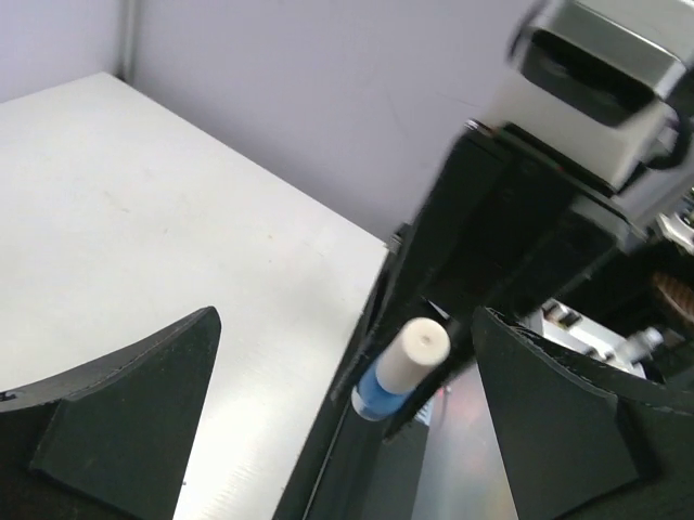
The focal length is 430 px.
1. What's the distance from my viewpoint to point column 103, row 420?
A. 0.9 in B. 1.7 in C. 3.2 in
C
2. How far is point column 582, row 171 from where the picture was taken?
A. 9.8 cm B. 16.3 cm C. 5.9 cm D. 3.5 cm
B
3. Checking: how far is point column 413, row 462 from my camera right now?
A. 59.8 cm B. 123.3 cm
A
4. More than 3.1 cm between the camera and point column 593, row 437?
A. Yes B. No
A
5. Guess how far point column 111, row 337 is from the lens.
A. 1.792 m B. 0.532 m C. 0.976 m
B
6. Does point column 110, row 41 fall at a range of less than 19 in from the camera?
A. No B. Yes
A
